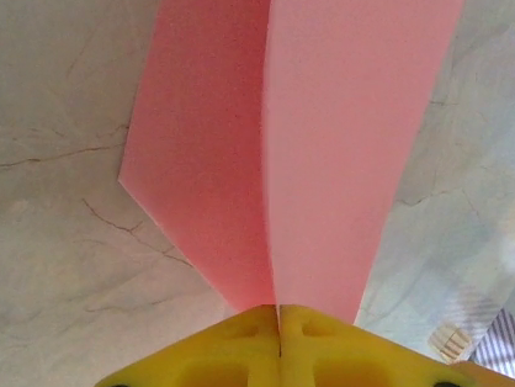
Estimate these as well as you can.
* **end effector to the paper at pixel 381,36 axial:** 7 centimetres
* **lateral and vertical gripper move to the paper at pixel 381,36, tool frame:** right by 3 centimetres / up by 4 centimetres
